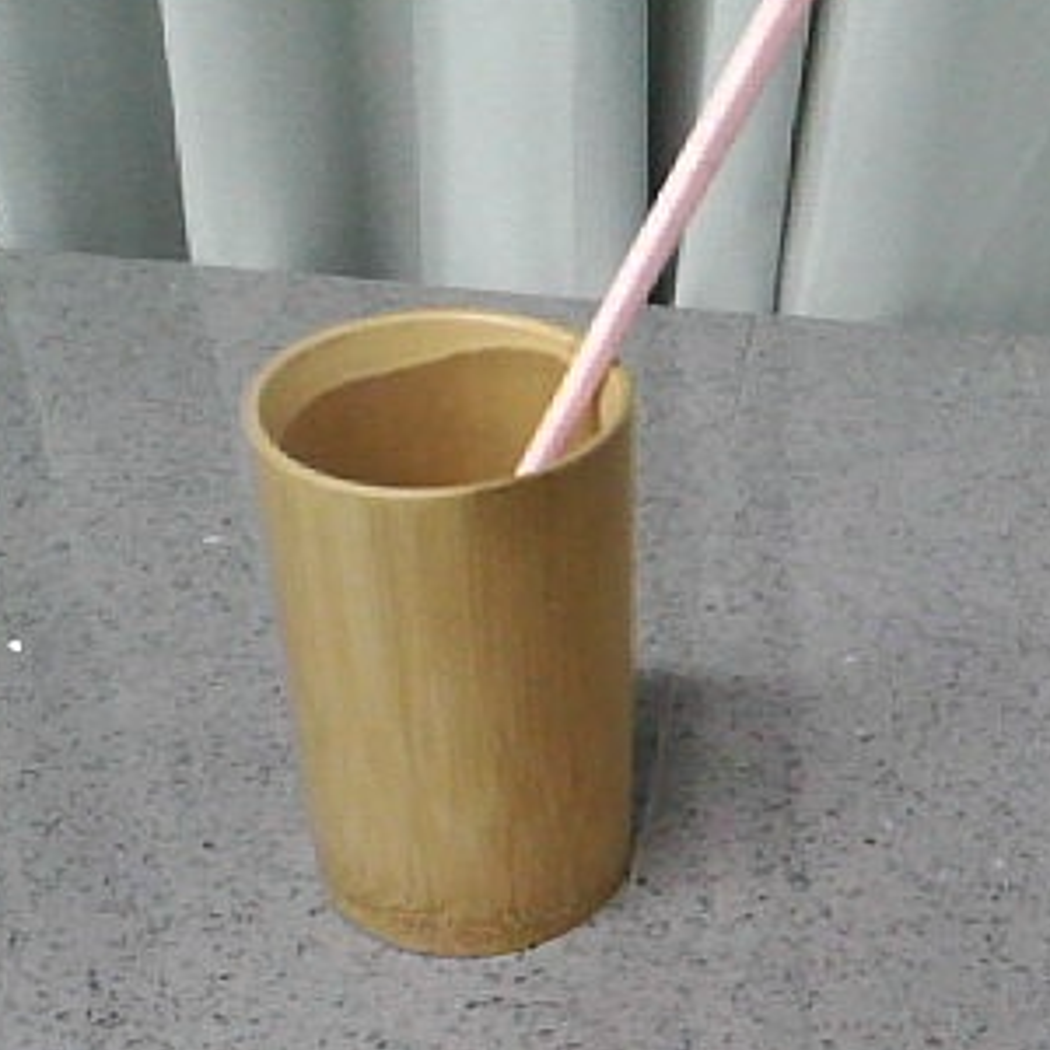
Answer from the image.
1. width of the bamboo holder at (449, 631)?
Around 75 mm, I'd say.
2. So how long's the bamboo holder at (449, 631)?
I'd say 147 mm.
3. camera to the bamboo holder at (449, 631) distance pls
Approximately 348 mm.
